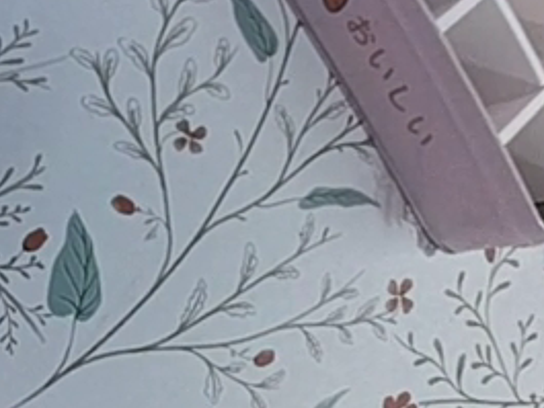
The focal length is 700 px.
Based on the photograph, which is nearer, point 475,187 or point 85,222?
point 85,222

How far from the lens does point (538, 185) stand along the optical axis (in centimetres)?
27.3

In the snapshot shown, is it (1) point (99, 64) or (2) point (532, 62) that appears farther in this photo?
(2) point (532, 62)

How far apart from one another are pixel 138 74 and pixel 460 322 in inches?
6.45

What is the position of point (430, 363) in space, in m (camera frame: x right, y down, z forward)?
(0.064, 0.064, 0.273)

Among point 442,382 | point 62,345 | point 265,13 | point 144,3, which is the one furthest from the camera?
point 442,382

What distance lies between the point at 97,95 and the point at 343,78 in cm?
9.4

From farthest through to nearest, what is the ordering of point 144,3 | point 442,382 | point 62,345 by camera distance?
point 442,382 → point 144,3 → point 62,345

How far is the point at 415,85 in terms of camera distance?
23.5 cm

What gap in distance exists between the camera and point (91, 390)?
208 mm

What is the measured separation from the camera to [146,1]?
23.1 cm

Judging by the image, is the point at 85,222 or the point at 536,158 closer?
the point at 85,222

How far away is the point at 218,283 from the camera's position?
23.3 centimetres

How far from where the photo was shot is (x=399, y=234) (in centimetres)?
27.2

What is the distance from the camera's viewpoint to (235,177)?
24.0 cm

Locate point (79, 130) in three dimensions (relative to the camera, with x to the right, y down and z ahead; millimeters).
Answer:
(-61, -23, 215)

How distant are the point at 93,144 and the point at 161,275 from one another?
0.05m

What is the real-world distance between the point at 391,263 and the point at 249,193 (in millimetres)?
66

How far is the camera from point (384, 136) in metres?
0.26

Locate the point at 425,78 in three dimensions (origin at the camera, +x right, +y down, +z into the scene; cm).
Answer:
(5.2, -4.1, 23.0)

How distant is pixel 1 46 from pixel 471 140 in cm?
15.7

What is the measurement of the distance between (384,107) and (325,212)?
44mm

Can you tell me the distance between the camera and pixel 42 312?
20.3 centimetres
